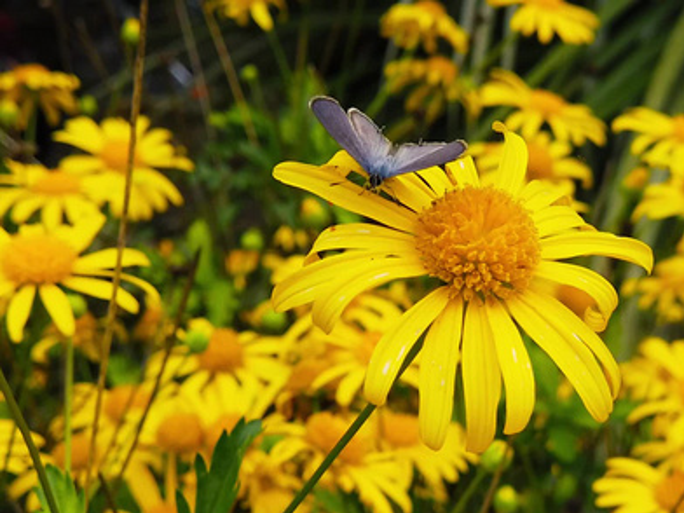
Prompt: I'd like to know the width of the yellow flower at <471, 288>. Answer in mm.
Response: I'd say 61 millimeters.

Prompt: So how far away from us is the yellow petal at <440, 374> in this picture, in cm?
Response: Somewhere near 19.0 centimeters.

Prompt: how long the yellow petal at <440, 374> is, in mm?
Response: Around 22 millimeters long.

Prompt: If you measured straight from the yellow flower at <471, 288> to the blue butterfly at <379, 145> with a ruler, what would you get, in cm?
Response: Approximately 2.7 centimeters.

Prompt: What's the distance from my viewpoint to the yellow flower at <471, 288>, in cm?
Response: Approximately 20.6 centimeters.

